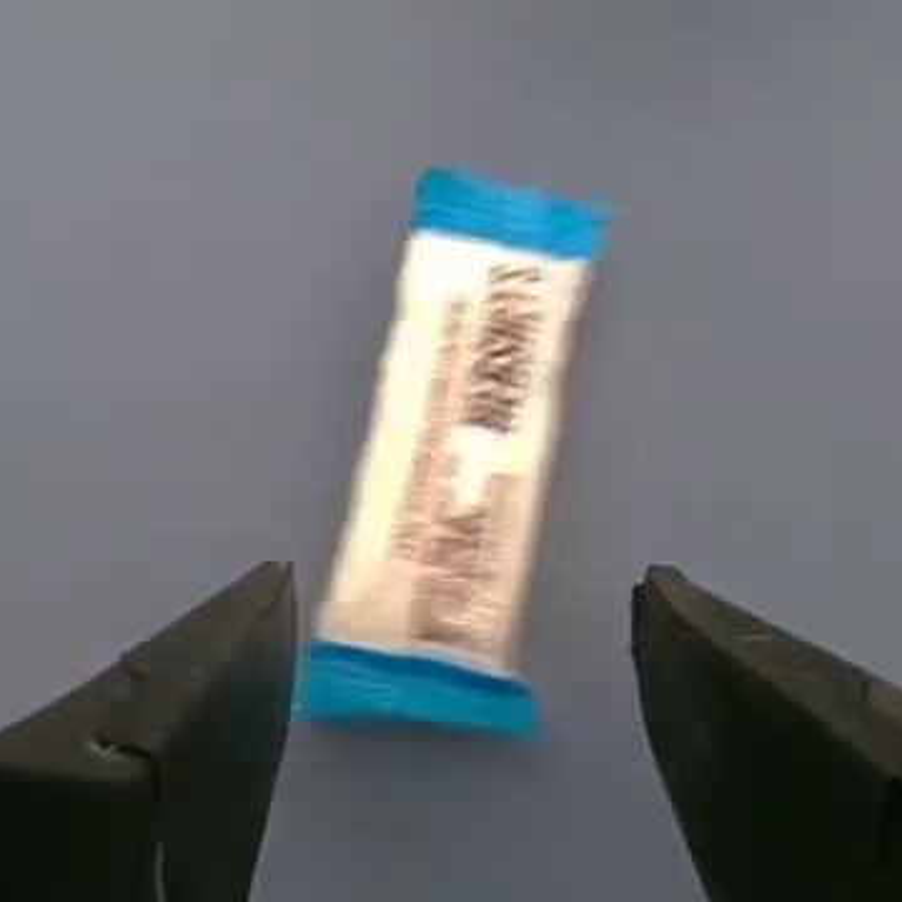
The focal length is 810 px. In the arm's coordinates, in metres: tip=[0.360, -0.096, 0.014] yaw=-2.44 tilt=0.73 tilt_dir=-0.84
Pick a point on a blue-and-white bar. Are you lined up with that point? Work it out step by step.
Blue-and-white bar: at (464, 452)
Where the gripper would land if it went straight down: (469, 608)
Offset right in the picture ≈ -0.001 m
Offset up in the picture ≈ 0.024 m
Picture right, in the arm's axes = (cos(yaw), sin(yaw)) = (cos(-2.44), sin(-2.44)) = (-0.764, -0.645)
Picture up, in the arm's axes = (-sin(yaw), cos(yaw)) = (0.645, -0.764)
Move = offset right × picture right + offset up × picture up = -0.001 × (-0.764, -0.645) + 0.024 × (0.645, -0.764) = (0.016, -0.018) m
Target = tip + move = (0.360, -0.096) + (0.016, -0.018) = (0.376, -0.114) m
Length of the move = √(0.016² + (-0.018)²) = 0.024 m
Lined up (within 0.02 m)? 0.024 ≥ 0.02, so no
